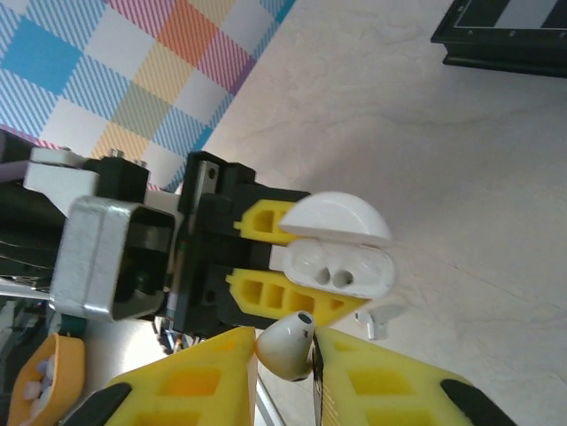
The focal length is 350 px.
Not the length, the width: how wide is the white earbud (millimetres)? A rough figure will do. Leave out the unit.
13

distance the open case at pixel (341,269) and the white earbud at pixel (290,344)
[millimetres] A rough figure will do. Leave out the unit.
64

which one closer to camera, the open case or the white earbud?
white earbud

